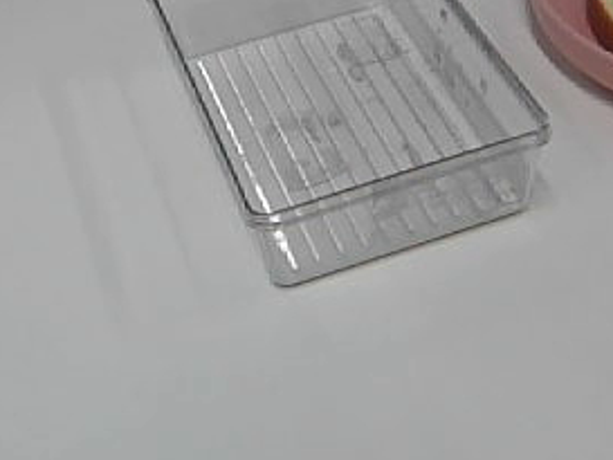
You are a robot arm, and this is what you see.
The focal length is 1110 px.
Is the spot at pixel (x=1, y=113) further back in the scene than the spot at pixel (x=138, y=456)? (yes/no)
Yes
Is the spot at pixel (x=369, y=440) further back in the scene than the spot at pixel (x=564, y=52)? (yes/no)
No
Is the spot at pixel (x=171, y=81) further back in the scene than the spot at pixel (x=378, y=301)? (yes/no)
Yes
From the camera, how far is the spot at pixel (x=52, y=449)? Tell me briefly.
429mm from the camera.
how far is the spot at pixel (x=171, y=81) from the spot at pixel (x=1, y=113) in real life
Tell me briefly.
88mm or so.
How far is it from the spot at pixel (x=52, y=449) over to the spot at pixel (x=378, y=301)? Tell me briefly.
roughly 145mm
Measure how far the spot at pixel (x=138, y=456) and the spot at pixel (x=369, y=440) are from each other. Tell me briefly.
Somewhere around 89mm.
